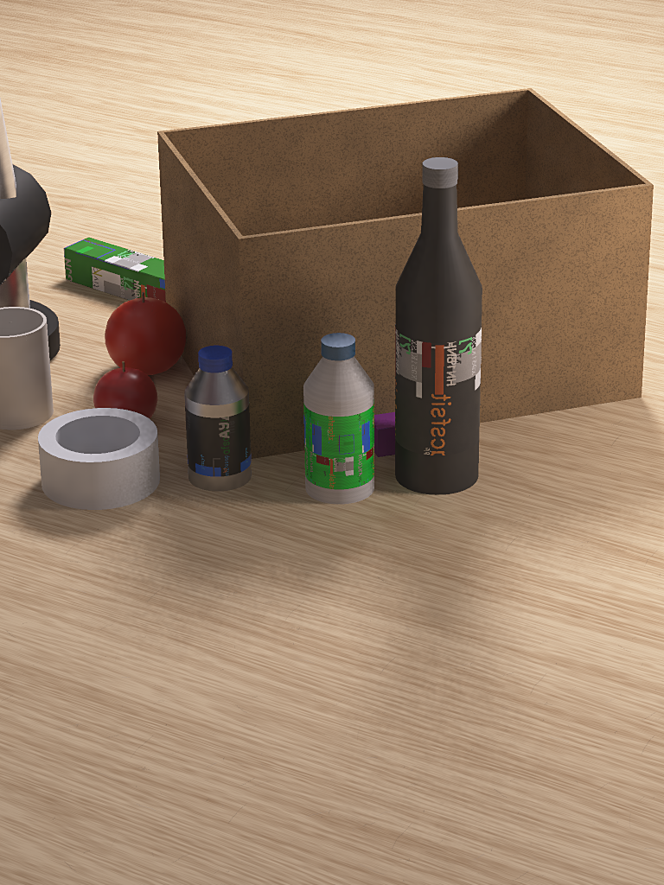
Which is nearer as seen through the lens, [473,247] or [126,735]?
[126,735]

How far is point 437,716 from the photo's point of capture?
1.713 m

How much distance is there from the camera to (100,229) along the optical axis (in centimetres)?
260.1

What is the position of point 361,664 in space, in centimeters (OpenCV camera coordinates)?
(2.4, 17.5, 177.9)

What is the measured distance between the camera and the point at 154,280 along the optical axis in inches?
93.78

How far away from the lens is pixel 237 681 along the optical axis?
1.759m

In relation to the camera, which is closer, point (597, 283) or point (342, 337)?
point (342, 337)

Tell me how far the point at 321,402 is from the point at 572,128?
464 millimetres

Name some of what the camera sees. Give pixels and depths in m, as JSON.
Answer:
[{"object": "bottle", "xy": [437, 348], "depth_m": 1.958}, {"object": "box", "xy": [114, 270], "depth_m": 2.415}]

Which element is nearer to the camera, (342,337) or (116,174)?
(342,337)

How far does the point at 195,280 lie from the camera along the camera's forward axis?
7.145ft

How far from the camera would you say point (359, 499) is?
6.611ft

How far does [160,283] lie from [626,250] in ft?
1.728

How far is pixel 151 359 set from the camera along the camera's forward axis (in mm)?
2215

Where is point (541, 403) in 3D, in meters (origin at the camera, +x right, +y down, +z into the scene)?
(0.201, -0.038, 2.163)

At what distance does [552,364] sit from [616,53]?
44.91 inches

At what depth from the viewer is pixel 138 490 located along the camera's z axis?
2016 millimetres

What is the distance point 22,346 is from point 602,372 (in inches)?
21.78
